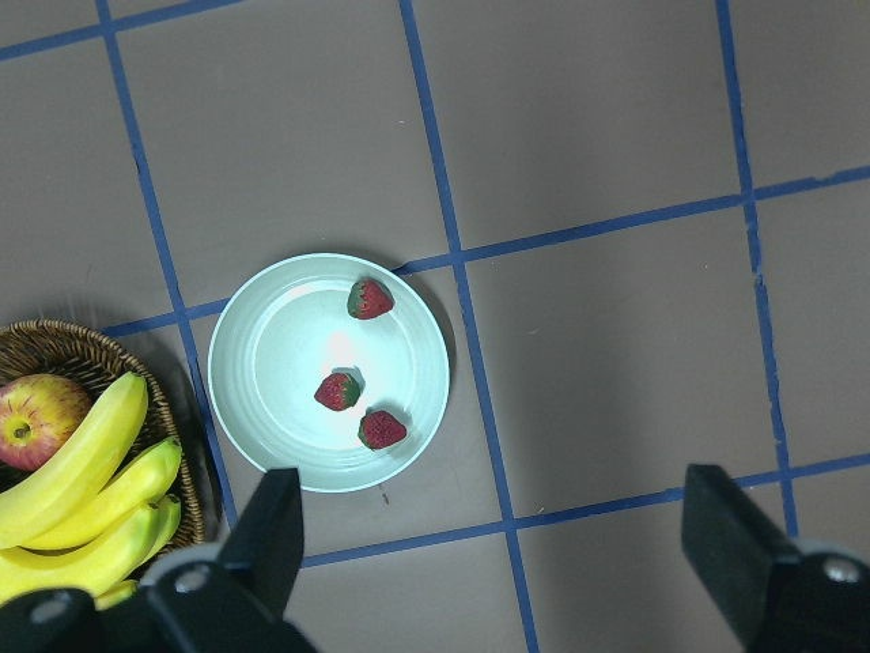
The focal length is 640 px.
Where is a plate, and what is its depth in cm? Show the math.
Position in the image: (272, 369)
Edges: (217, 321), (441, 423)
Size in the image = √((441 - 217)² + (423 - 321)²) = 246 px
True size ≈ 19.8 cm
Depth = focal length × true size / size in the image = 640 × 19.8 / 246 = 51.5 cm
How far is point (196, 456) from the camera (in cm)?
55.3
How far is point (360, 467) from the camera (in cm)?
53.4
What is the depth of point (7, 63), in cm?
51.1
